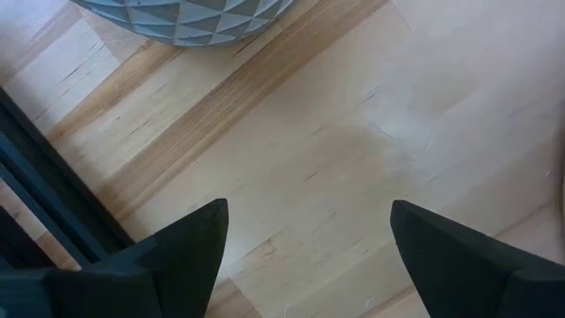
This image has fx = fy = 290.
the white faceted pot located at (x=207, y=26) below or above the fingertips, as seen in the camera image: above
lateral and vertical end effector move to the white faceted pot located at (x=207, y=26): 0.041m to the left; 0.068m up
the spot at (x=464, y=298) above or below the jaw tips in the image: below
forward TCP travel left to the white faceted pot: 0.029m
